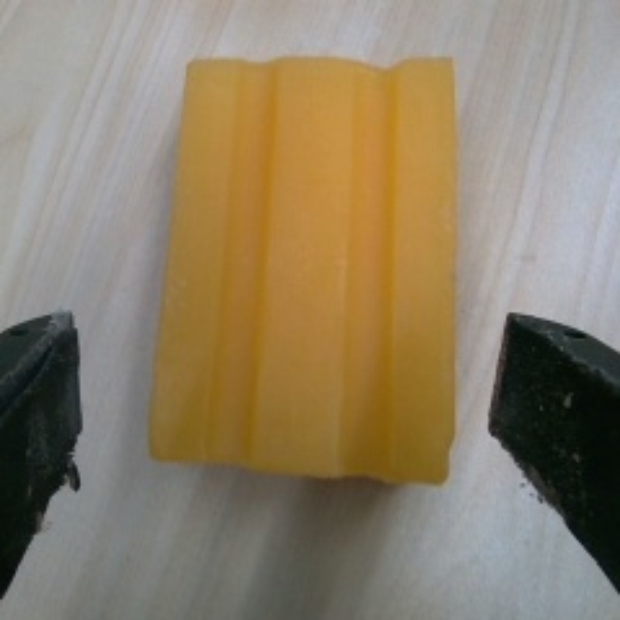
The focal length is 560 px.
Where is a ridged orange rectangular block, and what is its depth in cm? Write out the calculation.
Pixel: (306, 267)
Edges: (302, 58), (302, 474)
Apparent size = 474 - 58 = 416 px
Physical size ≈ 10.1 cm
Depth = focal length * physical size / apparent size = 560 * 10.1 / 416 = 13.6 cm
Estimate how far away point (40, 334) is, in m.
0.085
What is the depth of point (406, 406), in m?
0.125
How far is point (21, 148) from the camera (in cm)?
18.6
